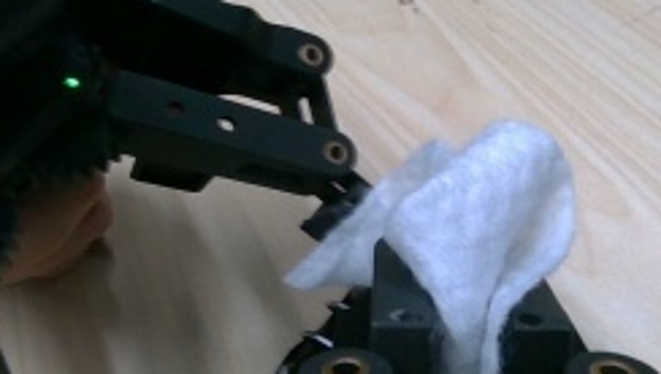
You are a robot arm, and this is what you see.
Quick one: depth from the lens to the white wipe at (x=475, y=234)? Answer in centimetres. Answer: ~8.5 centimetres
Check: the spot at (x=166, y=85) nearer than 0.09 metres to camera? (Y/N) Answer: N
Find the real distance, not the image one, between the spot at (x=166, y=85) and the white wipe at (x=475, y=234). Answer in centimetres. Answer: ~6.8 centimetres
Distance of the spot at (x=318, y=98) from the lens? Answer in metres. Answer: ~0.140 metres
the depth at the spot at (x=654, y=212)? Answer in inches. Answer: ~6.4 inches
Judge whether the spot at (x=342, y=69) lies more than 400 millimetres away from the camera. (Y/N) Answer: N
